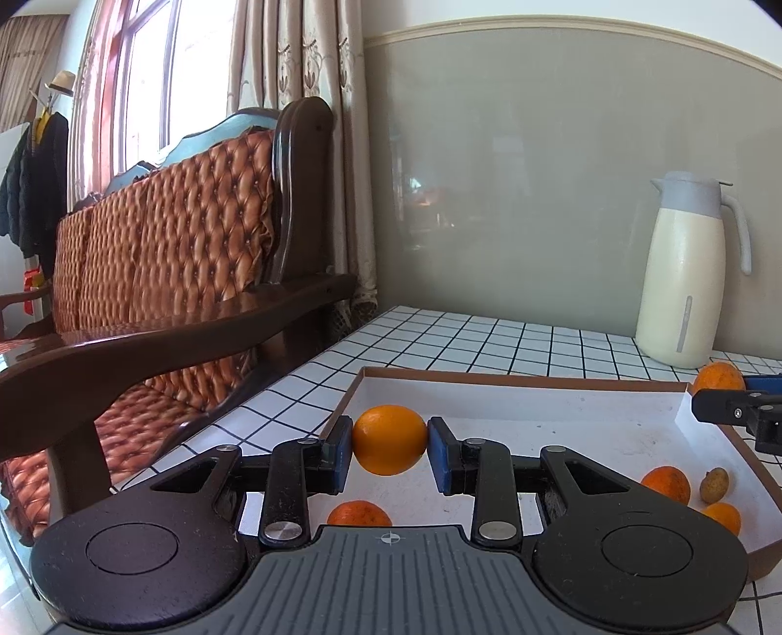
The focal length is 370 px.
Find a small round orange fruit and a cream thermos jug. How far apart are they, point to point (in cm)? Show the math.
Small round orange fruit: at (389, 435), depth ≈ 13.5 cm
Cream thermos jug: at (685, 265), depth ≈ 36.1 cm
Difference across the image ≈ 41.2 cm
Depth difference = 36.1 - 13.5 = 22.6 cm
Straight-line distance = √(difference across the image² + depth difference²) = √(41.2² + 22.6²) = 47.0 cm
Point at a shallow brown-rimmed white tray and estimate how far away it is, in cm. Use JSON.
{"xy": [631, 426], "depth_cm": 29.1}
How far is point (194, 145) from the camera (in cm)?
68.2
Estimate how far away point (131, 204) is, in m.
0.772
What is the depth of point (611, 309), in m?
0.548
